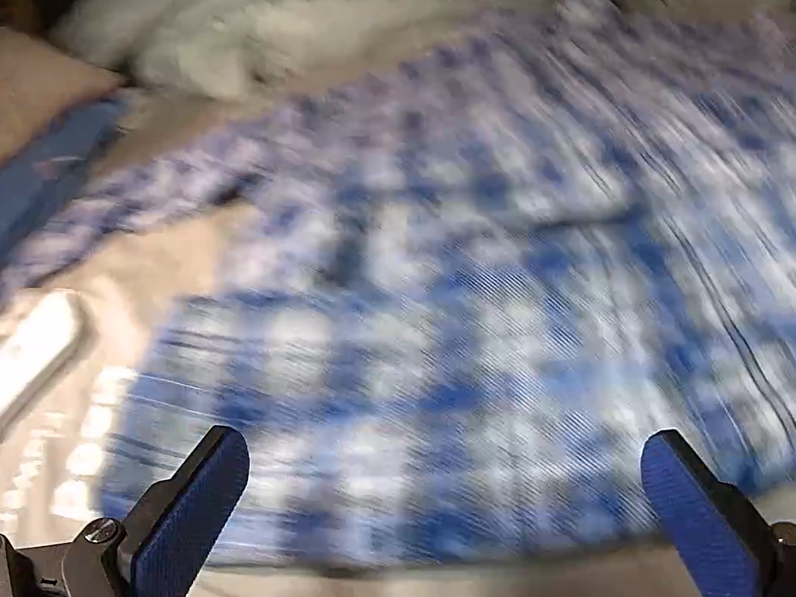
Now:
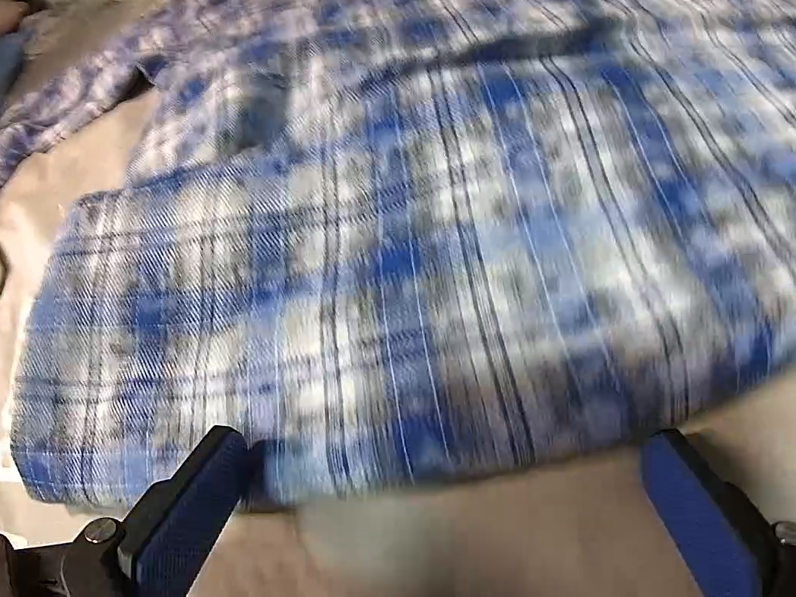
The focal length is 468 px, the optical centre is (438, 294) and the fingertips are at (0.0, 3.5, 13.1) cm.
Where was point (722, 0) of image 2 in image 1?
[753, 158]
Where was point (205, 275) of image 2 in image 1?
[290, 386]
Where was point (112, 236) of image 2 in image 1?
[214, 338]
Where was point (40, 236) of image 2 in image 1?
[132, 315]
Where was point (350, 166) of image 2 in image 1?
[420, 316]
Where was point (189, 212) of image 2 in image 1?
[283, 332]
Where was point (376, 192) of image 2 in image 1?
[439, 341]
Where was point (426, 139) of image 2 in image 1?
[484, 300]
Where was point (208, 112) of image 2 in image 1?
[297, 242]
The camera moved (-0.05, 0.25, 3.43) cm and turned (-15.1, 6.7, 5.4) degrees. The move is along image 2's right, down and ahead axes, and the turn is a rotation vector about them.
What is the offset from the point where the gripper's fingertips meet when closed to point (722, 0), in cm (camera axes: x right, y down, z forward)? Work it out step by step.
Match in image 1: (753, 158)
Lens distortion: too large to triangulate
Depth: about 17.4 cm
Right of the camera: about 14.8 cm
Down from the camera: about -15.3 cm
From the fingertips = (right, down, depth) - fingertips = (14.8, -15.3, 17.4) - (0.0, 3.5, 13.1) = (14.8, -18.8, 4.3) cm
Between the fingers? no
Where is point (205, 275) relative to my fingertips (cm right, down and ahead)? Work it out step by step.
Match in image 1: (290, 386)
Lens distortion: too large to triangulate
Depth: about 14.4 cm
Right of the camera: about -7.9 cm
Down from the camera: about -0.7 cm
From the fingertips = (right, down, depth) - fingertips = (-7.9, -0.7, 14.4) - (0.0, 3.5, 13.1) = (-7.9, -4.2, 1.3) cm
Between the fingers? no
